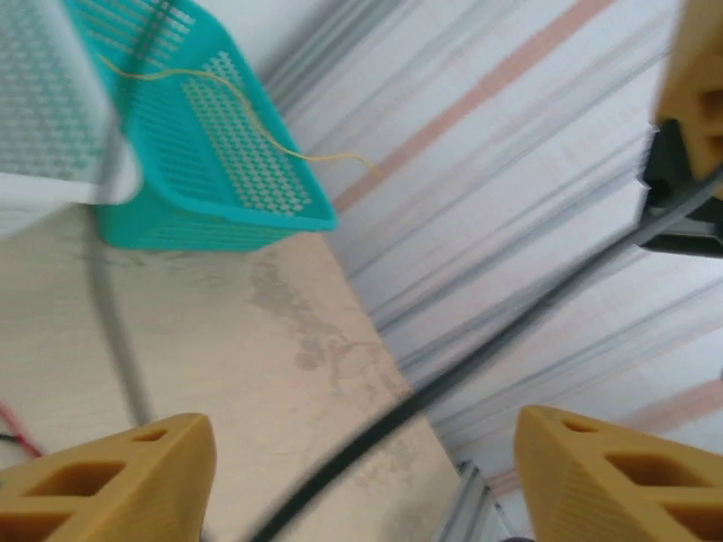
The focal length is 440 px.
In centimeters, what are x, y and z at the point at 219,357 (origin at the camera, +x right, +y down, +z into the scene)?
(-12.5, 8.1, 40.1)

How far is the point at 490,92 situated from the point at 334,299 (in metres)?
0.400

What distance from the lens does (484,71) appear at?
2.236 ft

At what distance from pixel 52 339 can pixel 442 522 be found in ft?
1.531

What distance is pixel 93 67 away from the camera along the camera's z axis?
0.311m

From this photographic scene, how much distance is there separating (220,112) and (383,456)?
0.480 m

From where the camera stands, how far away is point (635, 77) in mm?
595

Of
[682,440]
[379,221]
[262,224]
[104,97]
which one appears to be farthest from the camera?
[379,221]

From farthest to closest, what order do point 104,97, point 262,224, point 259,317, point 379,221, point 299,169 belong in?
point 379,221 → point 299,169 → point 259,317 → point 262,224 → point 104,97

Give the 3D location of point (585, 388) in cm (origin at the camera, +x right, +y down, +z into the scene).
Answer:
(32.7, 17.3, 62.4)

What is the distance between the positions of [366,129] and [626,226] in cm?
43.3

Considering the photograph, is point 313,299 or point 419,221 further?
point 419,221

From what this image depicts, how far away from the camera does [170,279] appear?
406 millimetres

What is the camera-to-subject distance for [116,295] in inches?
13.84

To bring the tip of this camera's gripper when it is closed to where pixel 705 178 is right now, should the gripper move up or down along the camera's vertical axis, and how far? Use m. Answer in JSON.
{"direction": "up", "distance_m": 0.055}

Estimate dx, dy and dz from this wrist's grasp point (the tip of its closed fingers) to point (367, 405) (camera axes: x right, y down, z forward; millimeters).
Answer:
(13, 137, 454)

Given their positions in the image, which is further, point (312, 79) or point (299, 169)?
point (312, 79)

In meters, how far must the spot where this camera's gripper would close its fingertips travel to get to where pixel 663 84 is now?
0.104

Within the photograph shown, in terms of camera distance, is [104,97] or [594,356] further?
[594,356]

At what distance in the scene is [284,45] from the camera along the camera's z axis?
83.0cm

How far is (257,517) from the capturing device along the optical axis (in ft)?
1.107

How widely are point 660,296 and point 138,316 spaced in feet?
2.061

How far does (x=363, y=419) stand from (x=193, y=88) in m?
0.489

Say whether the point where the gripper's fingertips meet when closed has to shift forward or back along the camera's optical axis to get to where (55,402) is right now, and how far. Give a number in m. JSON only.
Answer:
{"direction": "forward", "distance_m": 0.179}

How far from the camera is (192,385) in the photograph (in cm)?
36.1

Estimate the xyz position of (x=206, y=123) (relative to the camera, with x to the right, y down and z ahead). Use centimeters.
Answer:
(-20.1, -19.2, 58.4)

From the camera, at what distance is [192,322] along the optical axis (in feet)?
1.310
